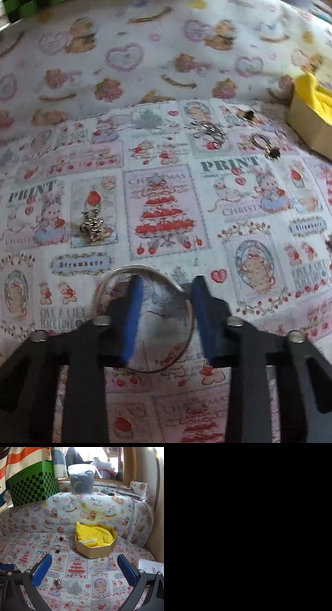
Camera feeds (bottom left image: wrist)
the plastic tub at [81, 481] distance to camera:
20.8 centimeters
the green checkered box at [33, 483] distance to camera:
17.4 centimeters
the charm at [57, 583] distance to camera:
13.4 centimeters
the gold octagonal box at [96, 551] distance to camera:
17.8 centimeters
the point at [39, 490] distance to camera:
18.9 centimeters
